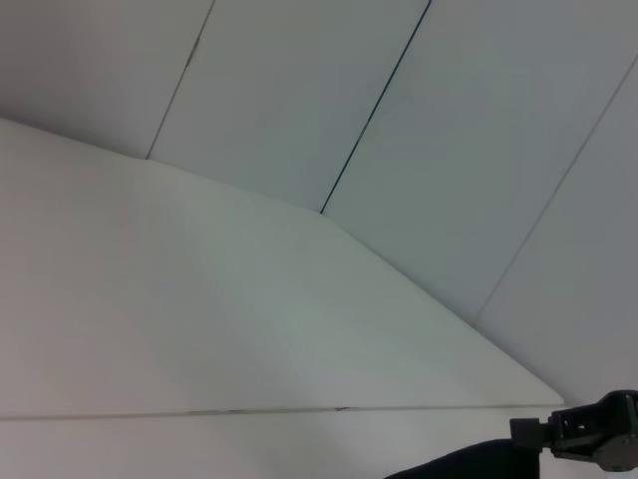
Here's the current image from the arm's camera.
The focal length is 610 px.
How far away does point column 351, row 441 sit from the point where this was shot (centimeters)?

Depth: 44.7 centimeters.

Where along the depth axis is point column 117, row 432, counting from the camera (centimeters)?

Estimated at 33.8 centimeters.

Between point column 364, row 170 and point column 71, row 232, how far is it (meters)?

roughly 0.669 meters

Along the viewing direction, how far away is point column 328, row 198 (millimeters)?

Close to 1171 millimeters.

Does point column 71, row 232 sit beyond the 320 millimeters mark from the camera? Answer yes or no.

yes

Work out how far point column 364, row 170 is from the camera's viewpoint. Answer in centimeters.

Maybe 113.0 centimeters.

